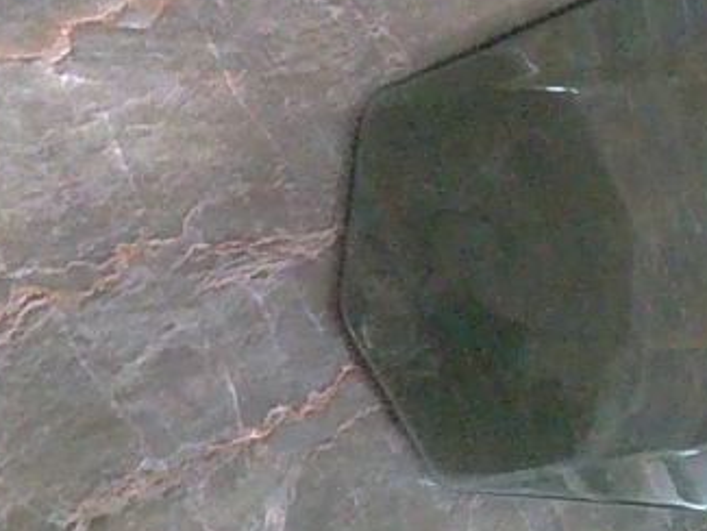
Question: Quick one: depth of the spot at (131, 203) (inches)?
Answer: About 4.8 inches

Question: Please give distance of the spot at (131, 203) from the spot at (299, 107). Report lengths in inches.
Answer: About 1.4 inches

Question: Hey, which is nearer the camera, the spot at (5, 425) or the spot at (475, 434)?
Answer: The spot at (5, 425)

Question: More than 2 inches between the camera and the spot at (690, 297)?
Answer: Yes

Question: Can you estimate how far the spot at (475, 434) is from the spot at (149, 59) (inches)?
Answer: About 2.9 inches

